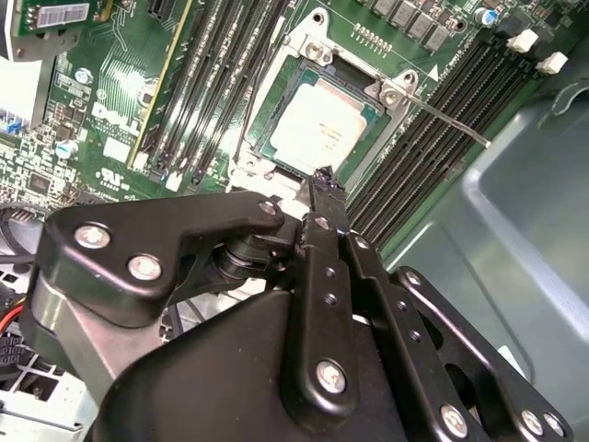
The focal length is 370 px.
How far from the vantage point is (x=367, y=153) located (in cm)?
21.1

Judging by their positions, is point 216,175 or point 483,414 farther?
point 216,175

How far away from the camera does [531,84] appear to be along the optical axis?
0.19 metres

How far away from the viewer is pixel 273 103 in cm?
19.6

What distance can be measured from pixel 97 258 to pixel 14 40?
104 millimetres

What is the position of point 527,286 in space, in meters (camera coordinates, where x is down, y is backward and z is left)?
(0.029, -0.152, -0.099)

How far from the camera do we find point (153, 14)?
165mm

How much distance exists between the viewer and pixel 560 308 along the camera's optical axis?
13.7 cm

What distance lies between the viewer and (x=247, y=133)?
0.20 meters

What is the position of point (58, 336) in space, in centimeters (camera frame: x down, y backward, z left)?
(2.3, -7.0, 4.6)

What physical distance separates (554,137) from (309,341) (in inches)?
7.03

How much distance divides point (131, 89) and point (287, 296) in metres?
0.16

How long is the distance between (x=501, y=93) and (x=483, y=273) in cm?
9.6

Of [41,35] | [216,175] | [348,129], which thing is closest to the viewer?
[41,35]

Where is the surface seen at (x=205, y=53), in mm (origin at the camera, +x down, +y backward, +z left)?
(-82, -180, 44)

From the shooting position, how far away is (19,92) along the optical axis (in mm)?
184

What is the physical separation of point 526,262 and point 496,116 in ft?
0.28

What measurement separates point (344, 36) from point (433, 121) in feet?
0.22

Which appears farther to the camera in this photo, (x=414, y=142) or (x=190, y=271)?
(x=414, y=142)

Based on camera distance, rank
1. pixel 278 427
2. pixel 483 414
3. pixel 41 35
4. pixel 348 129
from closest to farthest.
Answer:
1. pixel 278 427
2. pixel 483 414
3. pixel 41 35
4. pixel 348 129

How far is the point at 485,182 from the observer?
0.679ft

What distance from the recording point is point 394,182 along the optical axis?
218 millimetres

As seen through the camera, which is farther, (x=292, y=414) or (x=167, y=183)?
(x=167, y=183)
